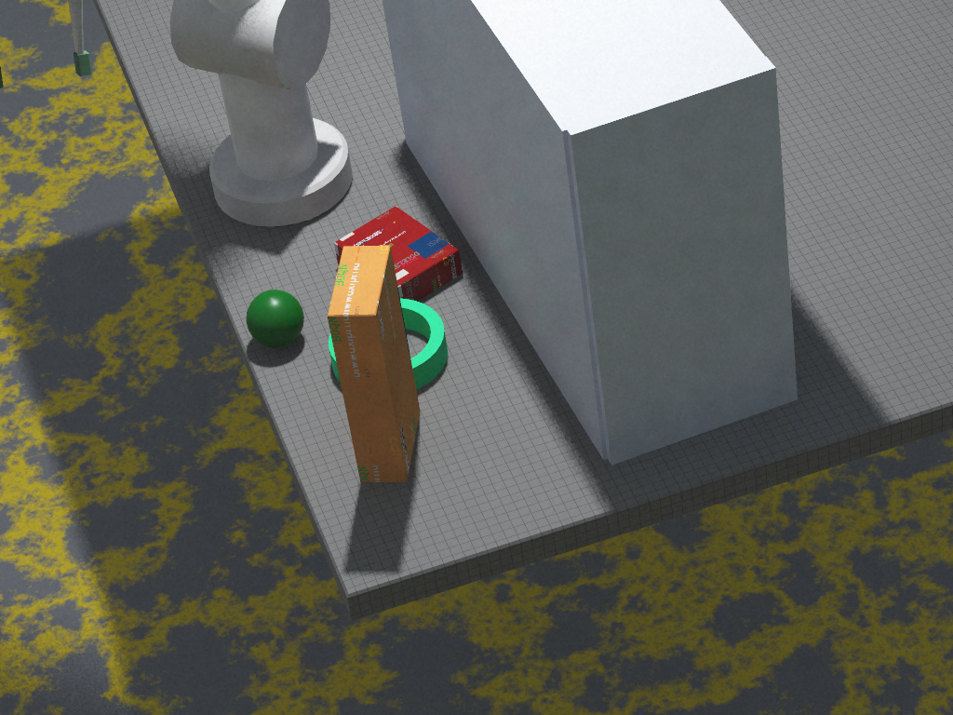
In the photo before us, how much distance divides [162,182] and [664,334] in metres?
1.676

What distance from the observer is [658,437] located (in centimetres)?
244.5

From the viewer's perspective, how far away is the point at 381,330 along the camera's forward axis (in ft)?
7.742

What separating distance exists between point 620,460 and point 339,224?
0.416 m

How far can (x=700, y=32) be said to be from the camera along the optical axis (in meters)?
2.301

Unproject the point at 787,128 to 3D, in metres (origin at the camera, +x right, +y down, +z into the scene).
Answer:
(0.282, -0.207, 2.746)

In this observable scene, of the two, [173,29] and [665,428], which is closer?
[665,428]

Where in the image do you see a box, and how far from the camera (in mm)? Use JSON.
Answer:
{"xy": [410, 251], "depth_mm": 2634}

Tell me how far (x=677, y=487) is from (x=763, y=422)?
100mm

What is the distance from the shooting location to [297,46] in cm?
262.7

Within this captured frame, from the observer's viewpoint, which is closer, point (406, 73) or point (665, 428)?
point (665, 428)

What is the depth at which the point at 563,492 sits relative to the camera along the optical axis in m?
2.429

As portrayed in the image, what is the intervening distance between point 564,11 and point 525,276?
260 millimetres

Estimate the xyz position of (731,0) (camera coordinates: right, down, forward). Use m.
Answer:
(0.245, -0.342, 2.905)

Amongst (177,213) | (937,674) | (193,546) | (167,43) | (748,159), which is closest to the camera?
(748,159)

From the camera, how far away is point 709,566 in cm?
331.2

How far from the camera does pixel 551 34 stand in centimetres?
232.2

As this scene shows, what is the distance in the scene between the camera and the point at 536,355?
8.386 ft
